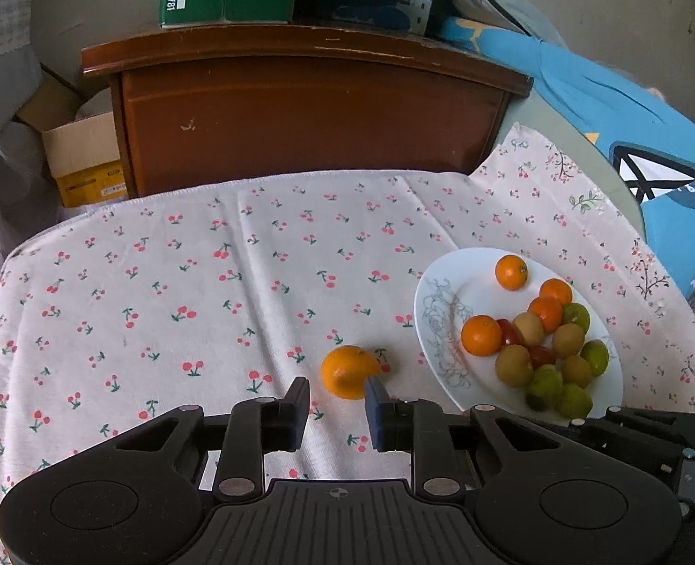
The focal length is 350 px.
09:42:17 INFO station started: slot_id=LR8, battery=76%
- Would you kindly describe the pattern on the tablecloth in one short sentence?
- The pale tablecloth has a pattern of small red cherries with green leaves.
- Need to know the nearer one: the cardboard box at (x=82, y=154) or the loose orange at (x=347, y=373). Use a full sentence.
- Comparing the cardboard box at (x=82, y=154) with the loose orange at (x=347, y=373), the nearer to the camera is the loose orange.
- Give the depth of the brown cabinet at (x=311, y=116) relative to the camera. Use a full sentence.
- Measured from the camera, the brown cabinet at (x=311, y=116) is 32.8 cm away.
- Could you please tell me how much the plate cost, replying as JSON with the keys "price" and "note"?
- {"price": null, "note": "The price of the plate can't be told from the photo."}
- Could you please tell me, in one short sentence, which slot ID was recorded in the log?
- The recorded slot ID was LR8.
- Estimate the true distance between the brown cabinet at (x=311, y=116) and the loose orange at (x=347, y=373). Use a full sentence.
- Measured point to point, the brown cabinet at (x=311, y=116) and the loose orange at (x=347, y=373) are 26.1 cm apart.
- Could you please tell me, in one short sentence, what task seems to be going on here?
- The gripper seems to be picking up or placing an orange fruit near a plate of other fruit.
